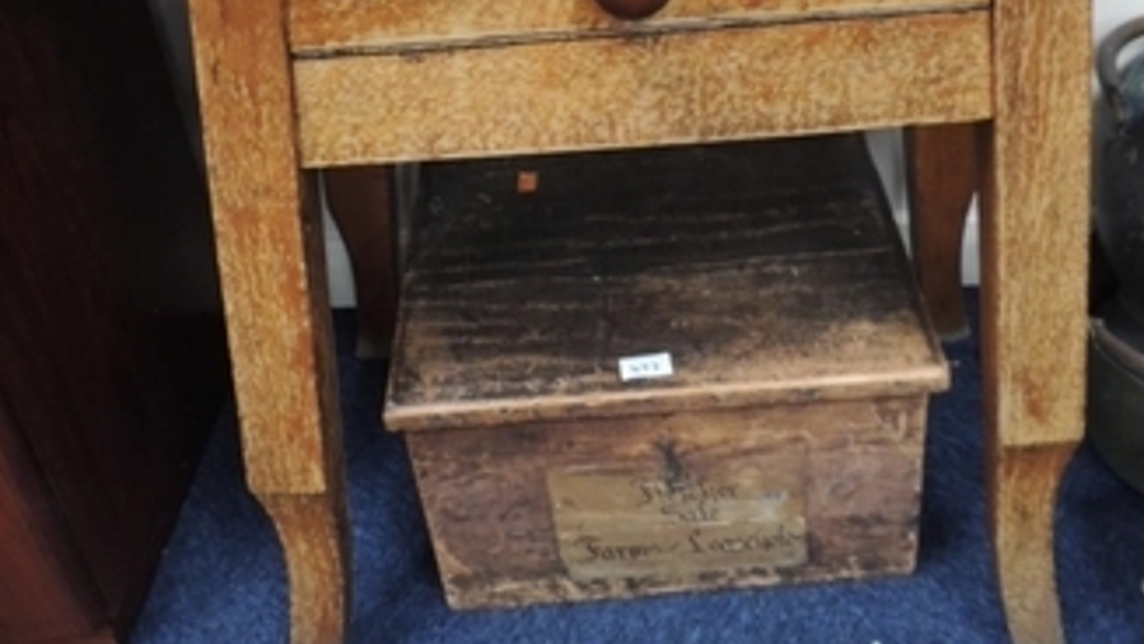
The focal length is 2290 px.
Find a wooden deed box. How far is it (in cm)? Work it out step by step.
Position in the image: (659, 369)
Edges: (393, 383), (939, 362)
Span in pixels = √((939 - 393)² + (383 - 362)²) = 546 px
Physical span ≈ 37.2 cm
Distance from the camera = focal length · physical span / span in pixels = 2290 · 37.2 / 546 = 156.0 cm
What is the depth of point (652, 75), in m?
1.325
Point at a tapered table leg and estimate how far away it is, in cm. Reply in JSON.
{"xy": [1037, 222], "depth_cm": 137.7}
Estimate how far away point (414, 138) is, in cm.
134.2
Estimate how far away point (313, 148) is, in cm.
135.1
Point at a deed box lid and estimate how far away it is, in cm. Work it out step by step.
Position in the image: (652, 285)
Edges: (400, 306), (911, 271)
Span in pixels = √((911 - 400)² + (306 - 271)²) = 512 px
Physical span ≈ 35.3 cm
Distance from the camera = focal length · physical span / span in pixels = 2290 · 35.3 / 512 = 157.9 cm
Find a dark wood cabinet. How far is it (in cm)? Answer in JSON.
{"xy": [47, 148], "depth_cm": 156.7}
